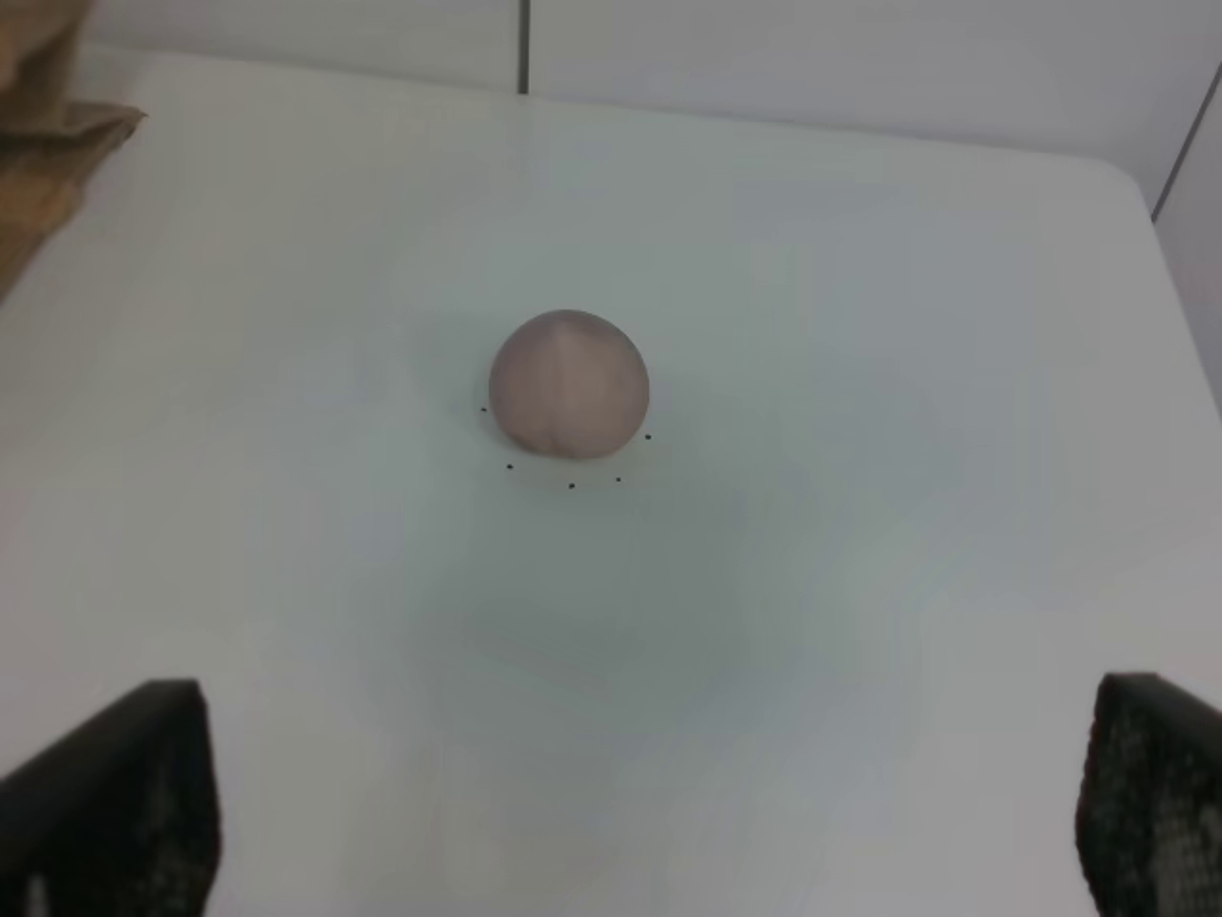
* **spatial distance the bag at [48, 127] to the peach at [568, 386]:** 32.4 cm
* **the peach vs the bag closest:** the peach
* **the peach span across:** 6.7 cm
